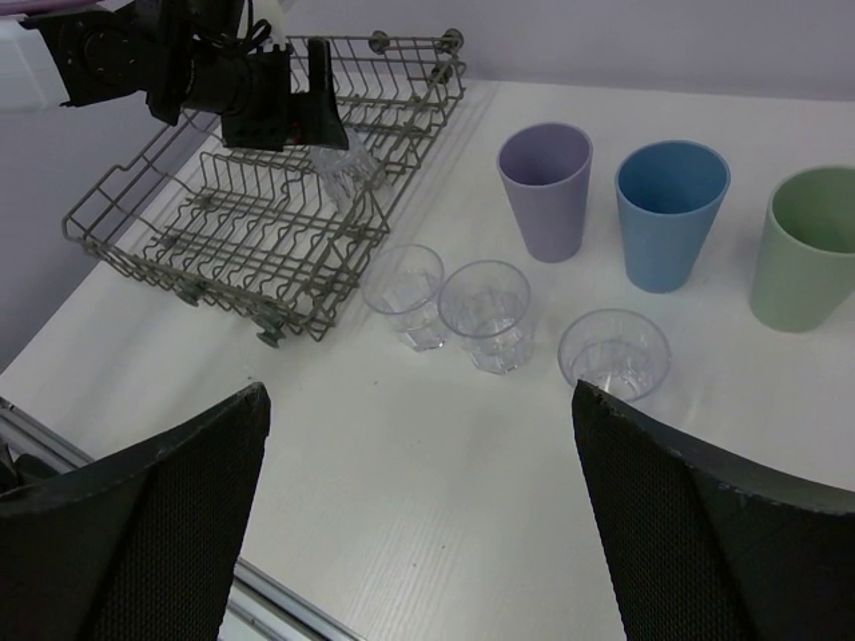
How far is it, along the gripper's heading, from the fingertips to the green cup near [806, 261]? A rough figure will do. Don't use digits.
Seven inches
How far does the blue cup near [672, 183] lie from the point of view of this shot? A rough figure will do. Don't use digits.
Nineteen inches
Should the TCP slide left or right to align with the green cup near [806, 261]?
Right
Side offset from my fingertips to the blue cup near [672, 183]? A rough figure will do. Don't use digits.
Nine inches right
